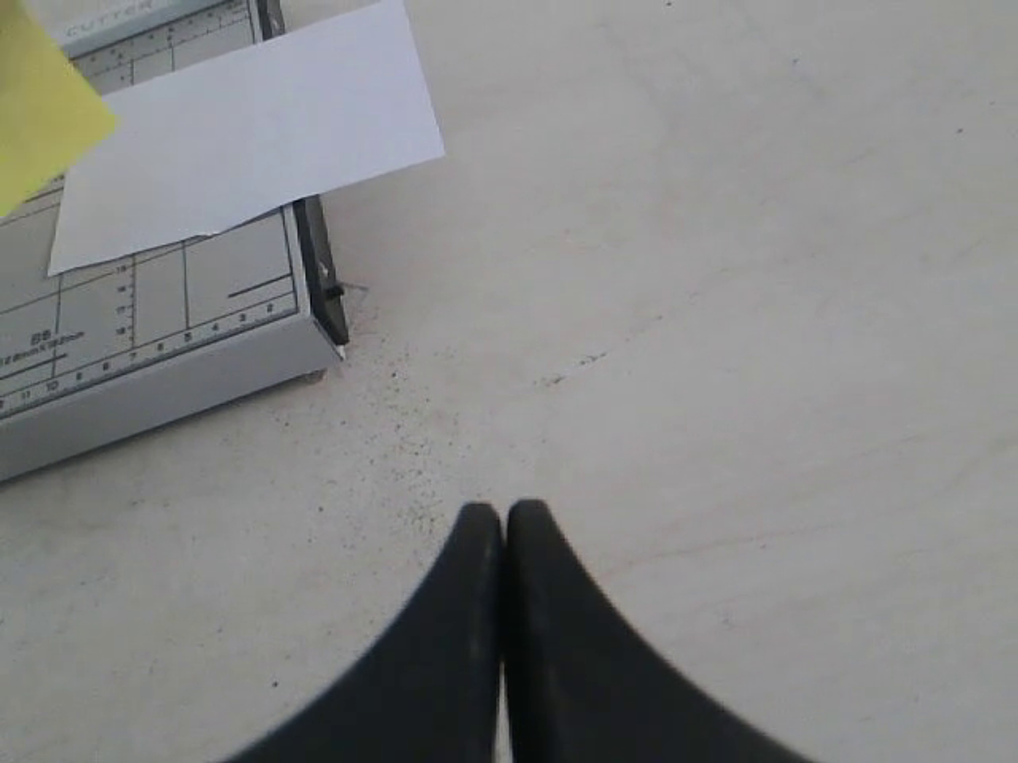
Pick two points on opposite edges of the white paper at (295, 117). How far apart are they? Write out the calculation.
True size ≈ 15.9 cm
Endpoints: (64, 196), (422, 75)
Size in pixels = √((422 - 64)² + (196 - 75)²) = 378 px
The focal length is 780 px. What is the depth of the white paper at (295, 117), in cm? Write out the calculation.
Depth = focal length × true size / size in pixels = 780 × 15.9 / 378 = 32.8 cm
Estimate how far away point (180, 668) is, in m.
0.254
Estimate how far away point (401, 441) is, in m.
0.280
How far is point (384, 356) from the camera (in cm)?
30.1
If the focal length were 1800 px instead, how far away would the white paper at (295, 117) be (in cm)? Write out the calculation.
Depth = focal length × true size / size in pixels = 1800 × 15.9 / 378 = 75.7 cm
